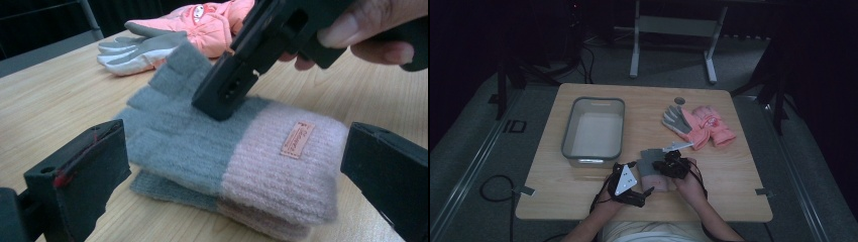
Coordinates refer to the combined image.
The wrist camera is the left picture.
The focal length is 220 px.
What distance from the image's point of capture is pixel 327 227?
12.1 cm

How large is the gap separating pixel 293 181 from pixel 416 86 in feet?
0.677

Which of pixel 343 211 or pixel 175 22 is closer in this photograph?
pixel 343 211

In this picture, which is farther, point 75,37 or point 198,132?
point 75,37

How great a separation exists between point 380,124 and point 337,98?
4.7 centimetres

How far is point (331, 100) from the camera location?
0.212 metres

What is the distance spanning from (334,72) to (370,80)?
1.43 inches

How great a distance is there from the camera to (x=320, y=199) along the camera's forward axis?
0.098m

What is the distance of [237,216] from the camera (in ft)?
0.408

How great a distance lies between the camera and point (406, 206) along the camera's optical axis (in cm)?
6.5

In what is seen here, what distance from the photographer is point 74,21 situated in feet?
4.514

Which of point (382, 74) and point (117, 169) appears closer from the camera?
point (117, 169)

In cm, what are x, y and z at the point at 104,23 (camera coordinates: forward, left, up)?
(143.1, 71.5, 64.1)

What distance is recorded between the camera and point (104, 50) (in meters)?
0.342

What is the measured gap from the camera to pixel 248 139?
0.124 meters

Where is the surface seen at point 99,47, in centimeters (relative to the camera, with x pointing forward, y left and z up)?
(34.9, 18.2, 11.7)

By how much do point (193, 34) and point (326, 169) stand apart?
0.877 ft
